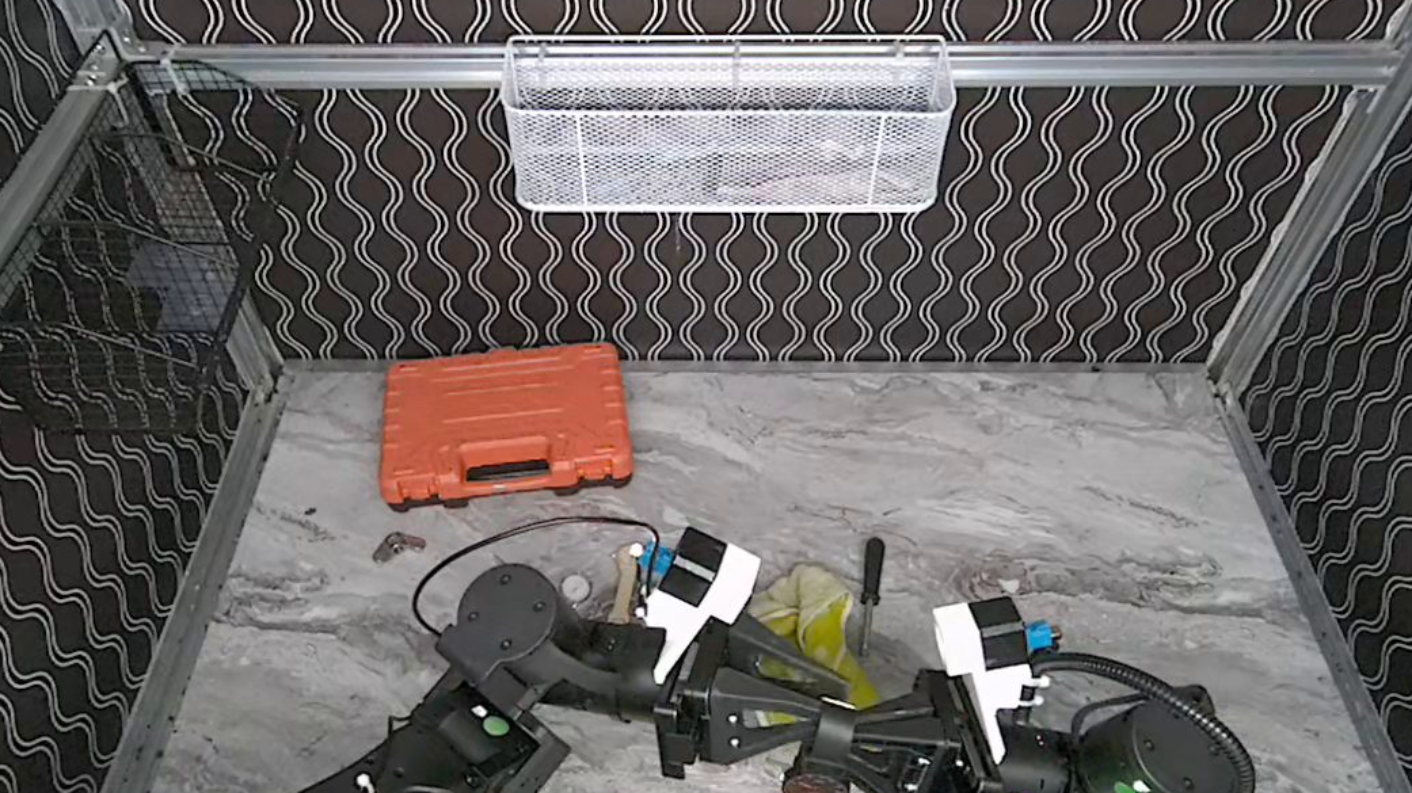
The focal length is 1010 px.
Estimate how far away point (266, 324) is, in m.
1.228
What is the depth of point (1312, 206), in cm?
106.7
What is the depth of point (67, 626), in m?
0.889
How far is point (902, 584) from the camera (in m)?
1.046
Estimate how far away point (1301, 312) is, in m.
1.141
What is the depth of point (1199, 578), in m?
1.048
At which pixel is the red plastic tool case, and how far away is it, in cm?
(551, 420), 112.7 cm
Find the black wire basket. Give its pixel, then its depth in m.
(109, 289), 0.960 m
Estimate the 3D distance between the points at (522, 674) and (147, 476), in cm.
65.7
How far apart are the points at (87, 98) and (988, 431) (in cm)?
96.5
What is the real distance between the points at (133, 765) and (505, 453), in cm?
46.7
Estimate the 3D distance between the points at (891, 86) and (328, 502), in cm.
72.2
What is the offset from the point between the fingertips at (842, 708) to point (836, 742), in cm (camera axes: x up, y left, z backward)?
-1.5, 0.7, 2.0
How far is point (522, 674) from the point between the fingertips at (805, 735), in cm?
17.2
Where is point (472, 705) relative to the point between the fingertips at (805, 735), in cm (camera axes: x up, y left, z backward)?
1.4, 20.2, -1.6
